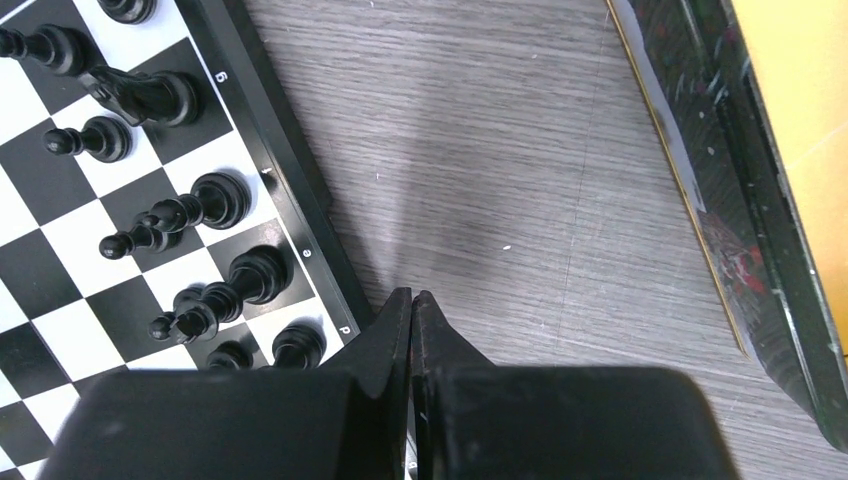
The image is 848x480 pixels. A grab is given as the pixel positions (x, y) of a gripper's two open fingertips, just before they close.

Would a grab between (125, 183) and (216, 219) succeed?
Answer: No

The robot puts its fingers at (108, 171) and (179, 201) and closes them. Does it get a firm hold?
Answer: No

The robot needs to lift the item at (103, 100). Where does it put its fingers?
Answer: [[156, 46], [175, 146]]

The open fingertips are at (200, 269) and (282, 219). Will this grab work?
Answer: No

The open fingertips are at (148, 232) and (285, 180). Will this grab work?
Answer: Yes

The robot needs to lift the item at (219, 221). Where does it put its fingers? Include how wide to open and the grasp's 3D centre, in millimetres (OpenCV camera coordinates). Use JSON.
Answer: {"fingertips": [[158, 236], [270, 171]], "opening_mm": 50, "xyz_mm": [-68, -13, 141]}

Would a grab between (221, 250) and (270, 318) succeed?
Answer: Yes

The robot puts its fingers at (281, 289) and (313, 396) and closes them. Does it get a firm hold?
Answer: No

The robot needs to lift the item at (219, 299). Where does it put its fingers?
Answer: [[221, 230], [261, 342]]

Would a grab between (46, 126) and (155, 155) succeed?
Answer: Yes

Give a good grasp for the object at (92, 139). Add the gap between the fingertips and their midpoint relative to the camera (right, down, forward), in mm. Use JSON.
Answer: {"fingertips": [[84, 80], [116, 198]], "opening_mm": 39, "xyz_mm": [-107, -35, 145]}

